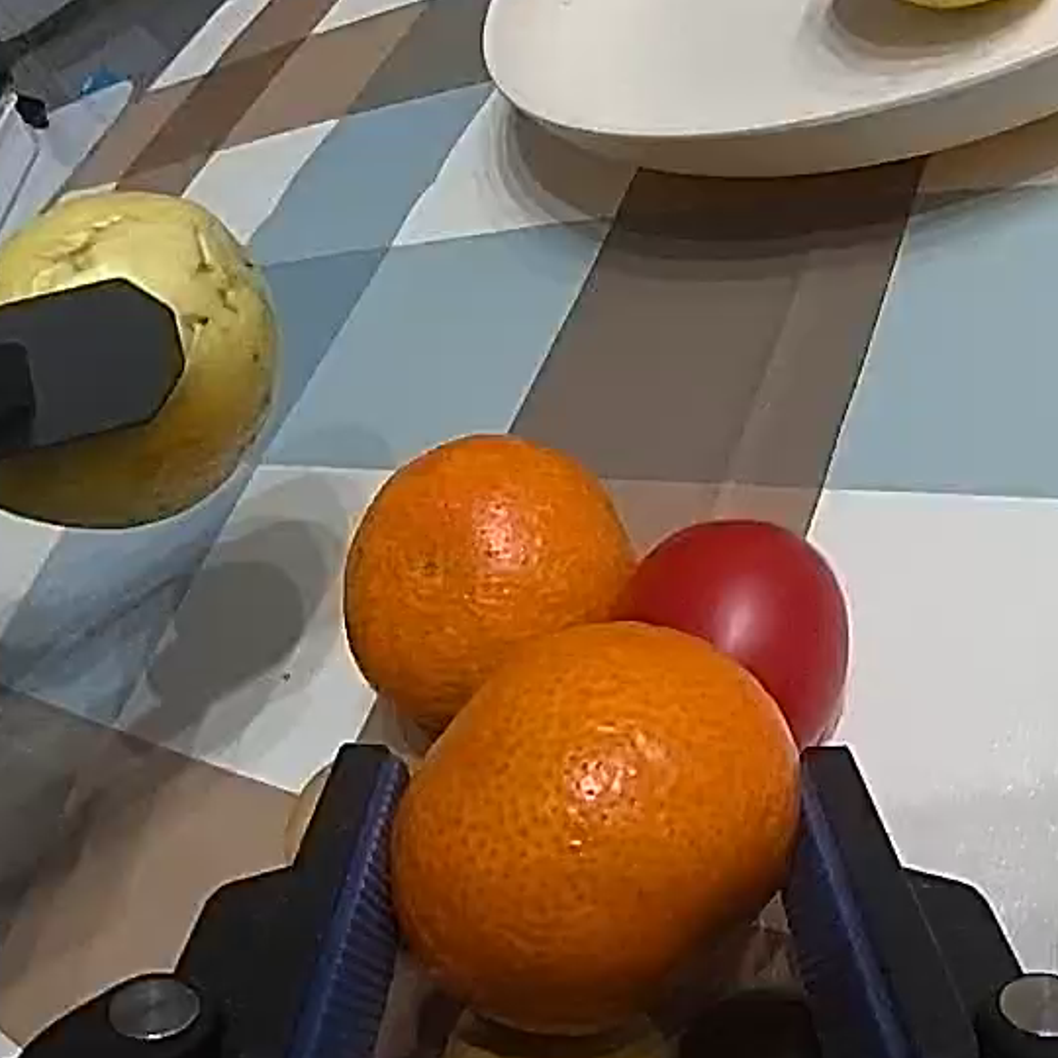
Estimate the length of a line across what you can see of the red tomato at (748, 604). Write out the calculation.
Real size ≈ 3.0 cm
Edges: (660, 542), (848, 674)
Apparent size = √((848 - 660)² + (674 - 542)²) = 230 px
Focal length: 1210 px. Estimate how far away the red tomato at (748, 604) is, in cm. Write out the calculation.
Depth = focal length · real size / apparent size = 1210 · 3.0 / 230 = 15.8 cm
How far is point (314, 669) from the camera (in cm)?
22.9
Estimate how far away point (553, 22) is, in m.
0.302
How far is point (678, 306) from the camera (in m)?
0.238
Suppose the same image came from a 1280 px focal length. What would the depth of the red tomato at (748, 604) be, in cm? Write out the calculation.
Depth = focal length · real size / apparent size = 1280 · 3.0 / 230 = 16.7 cm
